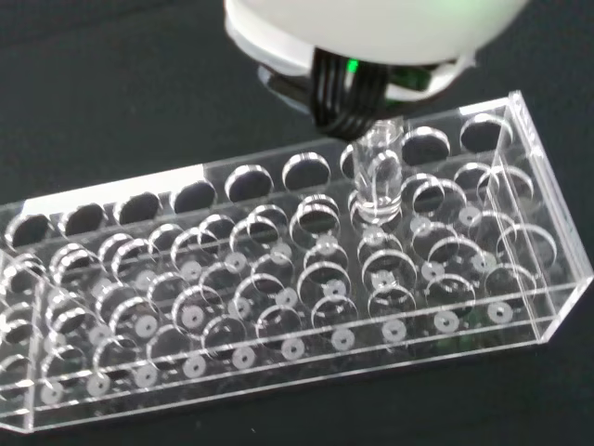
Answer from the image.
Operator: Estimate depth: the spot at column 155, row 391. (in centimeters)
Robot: About 27.0 cm from the camera.
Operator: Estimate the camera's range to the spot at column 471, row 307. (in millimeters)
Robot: The depth is 262 mm.
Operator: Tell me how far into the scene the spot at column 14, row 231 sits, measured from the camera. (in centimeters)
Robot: 25.1 cm from the camera.
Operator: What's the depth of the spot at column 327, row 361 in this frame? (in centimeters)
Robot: Looks like 26.4 cm.
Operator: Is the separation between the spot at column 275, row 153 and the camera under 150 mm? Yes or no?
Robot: no
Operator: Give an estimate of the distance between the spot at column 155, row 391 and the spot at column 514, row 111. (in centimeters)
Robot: Estimated: 20.2 cm.
